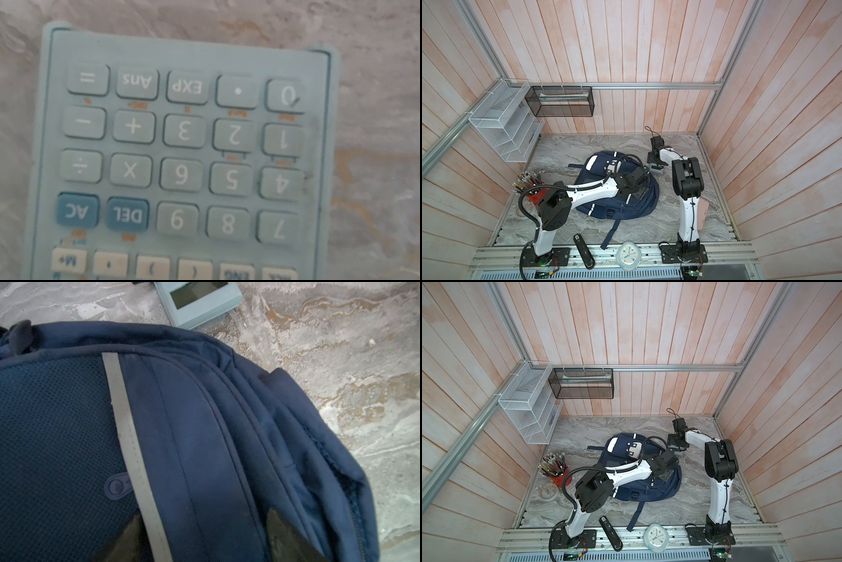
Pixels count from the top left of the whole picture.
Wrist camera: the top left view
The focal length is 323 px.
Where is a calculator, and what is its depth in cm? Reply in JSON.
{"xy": [182, 169], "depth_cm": 8.1}
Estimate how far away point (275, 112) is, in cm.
8.2
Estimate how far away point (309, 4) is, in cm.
10.4
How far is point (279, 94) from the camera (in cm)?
8.1
